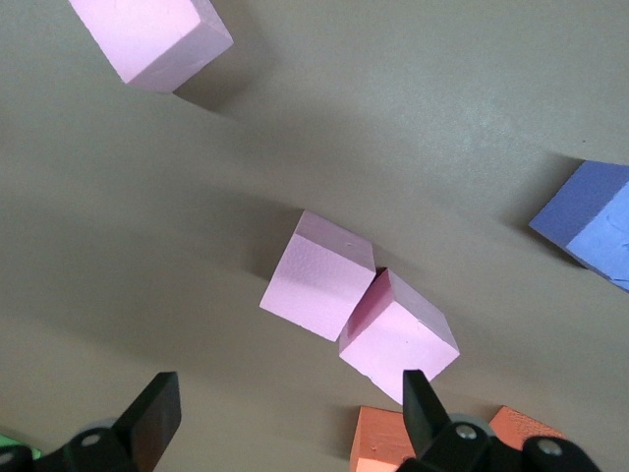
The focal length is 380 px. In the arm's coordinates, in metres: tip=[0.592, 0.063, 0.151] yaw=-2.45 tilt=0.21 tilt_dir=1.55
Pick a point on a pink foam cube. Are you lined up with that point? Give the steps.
Pink foam cube: pixel (394, 333)
Going straight down, the gripper lands at: (318, 289)
Gap right in the image ~ 0.051 m
Gap up in the image ~ -0.032 m
Image right, in the arm's axes = (cos(yaw), sin(yaw)) = (cos(-2.45), sin(-2.45)) = (-0.770, -0.638)
Image up, in the arm's axes = (-sin(yaw), cos(yaw)) = (0.638, -0.770)
Move = gap right * image right + gap up * image up = 0.051 * (-0.770, -0.638) + (-0.032) * (0.638, -0.770) = (-0.060, -0.008) m
Target = tip + move = (0.592, 0.063) + (-0.060, -0.008) = (0.532, 0.055) m
Length of the move = sqrt((-0.060)**2 + (-0.008)**2) = 0.061 m
Lined up (within 0.02 m)? 0.061 >= 0.02, so no
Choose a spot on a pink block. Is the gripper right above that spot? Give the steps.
Pink block: pixel (324, 274)
Going straight down, the gripper lands at: (318, 289)
Gap right in the image ~ 0.005 m
Gap up in the image ~ 0.010 m
Image right, in the arm's axes = (cos(yaw), sin(yaw)) = (cos(-2.45), sin(-2.45)) = (-0.770, -0.638)
Image up, in the arm's axes = (-sin(yaw), cos(yaw)) = (0.638, -0.770)
Move = gap right * image right + gap up * image up = 0.005 * (-0.770, -0.638) + 0.010 * (0.638, -0.770) = (0.003, -0.011) m
Target = tip + move = (0.592, 0.063) + (0.003, -0.011) = (0.595, 0.052) m
Length of the move = sqrt(0.003**2 + (-0.011)**2) = 0.011 m
Lined up (within 0.02 m)? 0.011 < 0.02, so yes
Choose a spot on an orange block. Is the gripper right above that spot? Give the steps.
Orange block: pixel (514, 427)
Going straight down, the gripper lands at: (318, 289)
Gap right in the image ~ 0.155 m
Gap up in the image ~ -0.134 m
Image right, in the arm's axes = (cos(yaw), sin(yaw)) = (cos(-2.45), sin(-2.45)) = (-0.770, -0.638)
Image up, in the arm's axes = (-sin(yaw), cos(yaw)) = (0.638, -0.770)
Move = gap right * image right + gap up * image up = 0.155 * (-0.770, -0.638) + (-0.134) * (0.638, -0.770) = (-0.205, 0.004) m
Target = tip + move = (0.592, 0.063) + (-0.205, 0.004) = (0.387, 0.067) m
Length of the move = sqrt((-0.205)**2 + 0.004**2) = 0.205 m
Lined up (within 0.02 m)? 0.205 >= 0.02, so no
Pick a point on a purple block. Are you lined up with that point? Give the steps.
Purple block: pixel (584, 218)
Going straight down, the gripper lands at: (318, 289)
Gap right in the image ~ 0.162 m
Gap up in the image ~ 0.049 m
Image right, in the arm's axes = (cos(yaw), sin(yaw)) = (cos(-2.45), sin(-2.45)) = (-0.770, -0.638)
Image up, in the arm's axes = (-sin(yaw), cos(yaw)) = (0.638, -0.770)
Move = gap right * image right + gap up * image up = 0.162 * (-0.770, -0.638) + 0.049 * (0.638, -0.770) = (-0.093, -0.141) m
Target = tip + move = (0.592, 0.063) + (-0.093, -0.141) = (0.499, -0.078) m
Length of the move = sqrt((-0.093)**2 + (-0.141)**2) = 0.169 m
Lined up (within 0.02 m)? 0.169 >= 0.02, so no
